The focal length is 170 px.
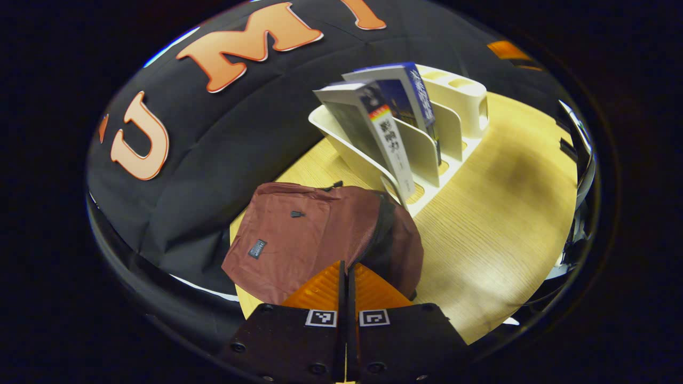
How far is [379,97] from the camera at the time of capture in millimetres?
159

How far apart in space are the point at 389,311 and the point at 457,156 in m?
0.336

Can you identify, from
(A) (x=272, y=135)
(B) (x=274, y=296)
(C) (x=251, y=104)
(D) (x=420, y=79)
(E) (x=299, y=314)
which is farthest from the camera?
(A) (x=272, y=135)

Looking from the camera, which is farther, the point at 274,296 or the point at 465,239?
the point at 274,296

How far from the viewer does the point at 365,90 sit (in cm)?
14.9

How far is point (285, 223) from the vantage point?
13.77 inches

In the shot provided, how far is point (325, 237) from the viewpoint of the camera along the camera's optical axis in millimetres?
310

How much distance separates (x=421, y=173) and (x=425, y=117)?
0.127 meters

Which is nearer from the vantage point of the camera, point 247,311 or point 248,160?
point 247,311

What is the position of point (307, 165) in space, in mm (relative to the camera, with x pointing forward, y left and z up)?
(559, 108, 117)

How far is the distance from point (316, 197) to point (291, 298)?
0.936 feet

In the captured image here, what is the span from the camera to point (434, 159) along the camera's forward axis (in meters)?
0.225

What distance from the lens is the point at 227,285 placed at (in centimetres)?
57.2

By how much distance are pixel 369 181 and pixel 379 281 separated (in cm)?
25.2

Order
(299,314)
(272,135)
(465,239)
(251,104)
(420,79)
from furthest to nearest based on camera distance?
(272,135)
(251,104)
(465,239)
(420,79)
(299,314)

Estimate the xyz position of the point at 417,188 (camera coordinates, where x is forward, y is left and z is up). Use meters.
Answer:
(0.304, -0.150, 0.017)

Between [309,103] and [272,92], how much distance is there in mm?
131

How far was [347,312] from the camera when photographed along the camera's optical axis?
70 millimetres

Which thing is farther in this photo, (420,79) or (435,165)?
(435,165)

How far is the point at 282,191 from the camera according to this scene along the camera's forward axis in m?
0.385

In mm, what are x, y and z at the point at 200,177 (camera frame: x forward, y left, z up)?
(421, 455, 66)

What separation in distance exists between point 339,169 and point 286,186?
0.165m

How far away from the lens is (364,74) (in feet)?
0.715
